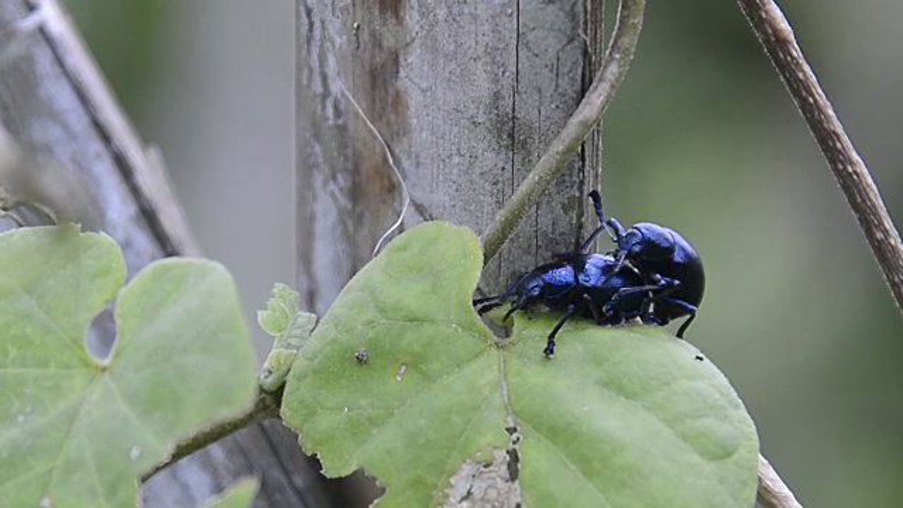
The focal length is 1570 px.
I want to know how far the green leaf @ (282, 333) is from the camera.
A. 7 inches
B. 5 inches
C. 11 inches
B
